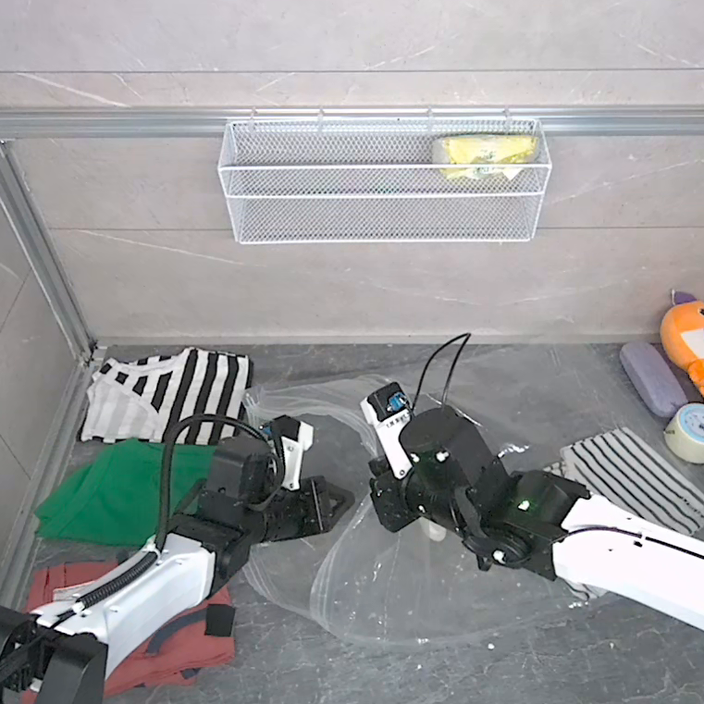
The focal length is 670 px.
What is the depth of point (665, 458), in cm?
105.7
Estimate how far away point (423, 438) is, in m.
0.593
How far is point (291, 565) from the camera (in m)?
0.955
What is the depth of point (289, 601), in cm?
92.0
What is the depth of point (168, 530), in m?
0.640
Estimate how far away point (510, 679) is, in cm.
85.6
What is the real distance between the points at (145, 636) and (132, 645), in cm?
1.7
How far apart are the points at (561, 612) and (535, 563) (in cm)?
39.2
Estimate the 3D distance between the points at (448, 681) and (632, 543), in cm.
42.5
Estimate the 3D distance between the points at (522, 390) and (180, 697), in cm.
70.2
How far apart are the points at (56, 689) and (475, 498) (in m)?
0.345
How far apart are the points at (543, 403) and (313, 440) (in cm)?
47.1
